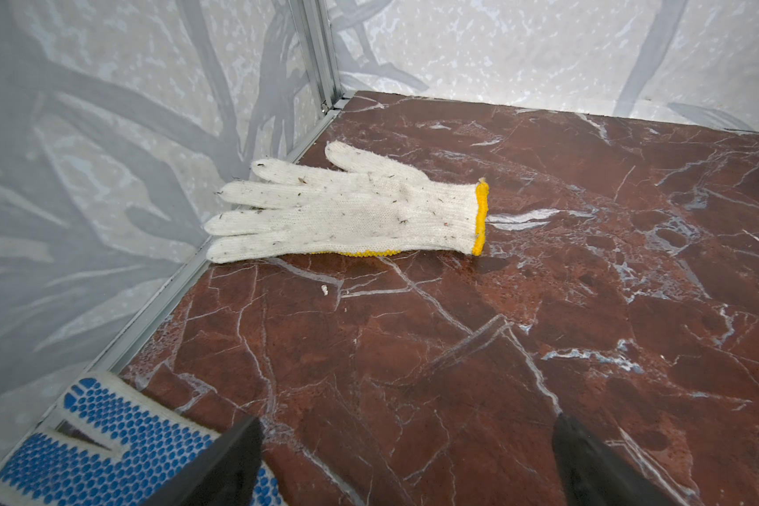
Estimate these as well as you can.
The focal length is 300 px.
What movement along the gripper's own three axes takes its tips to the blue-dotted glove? That's 6.4 inches left, 2.6 inches down and 0.8 inches forward.
